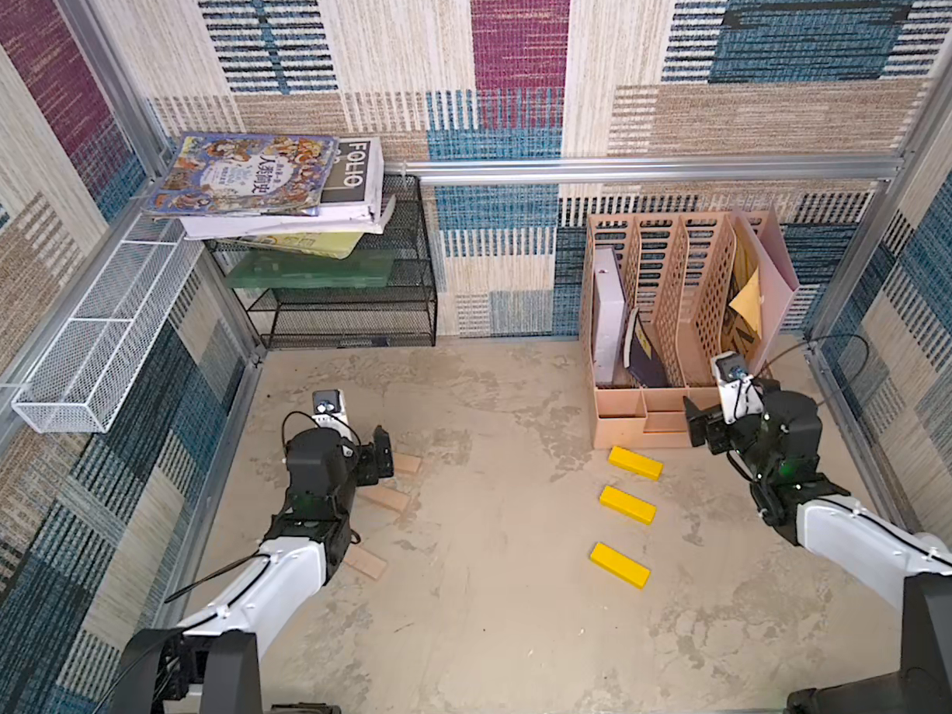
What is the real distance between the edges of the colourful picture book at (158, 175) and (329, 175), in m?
0.238
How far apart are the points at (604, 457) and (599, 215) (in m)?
0.430
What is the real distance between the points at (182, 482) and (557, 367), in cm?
71.2
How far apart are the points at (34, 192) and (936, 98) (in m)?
1.224
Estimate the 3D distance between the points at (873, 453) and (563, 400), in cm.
58.5
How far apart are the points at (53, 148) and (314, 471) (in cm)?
53.5
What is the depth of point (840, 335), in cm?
119.5
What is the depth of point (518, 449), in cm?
106.2
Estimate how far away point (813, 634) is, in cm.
85.5
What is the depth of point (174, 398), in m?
0.990
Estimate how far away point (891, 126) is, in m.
0.929
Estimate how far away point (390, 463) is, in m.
0.837
